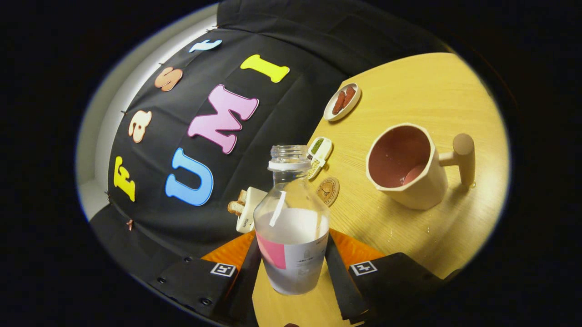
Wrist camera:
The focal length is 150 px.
Please determine how far apart the surface at 271,217 and the surface at 345,131 are. In cm, please. Format: JSON

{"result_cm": 49}

Please determine how far apart the surface at 336,83 and the small round brown coaster at 328,190 are. In cm, please. Format: JSON

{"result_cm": 85}

Please determine how far apart the surface at 188,87 and the surface at 379,211 are. In cm, please. Format: JSON

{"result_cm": 104}

Please determine how far apart the surface at 186,243 and the surface at 242,146 are. In cm, please. Format: JSON

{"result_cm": 79}

Who's closer to the camera, the small round brown coaster at 328,190 or the surface at 242,146? Format: JSON

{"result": "small round brown coaster at 328,190"}

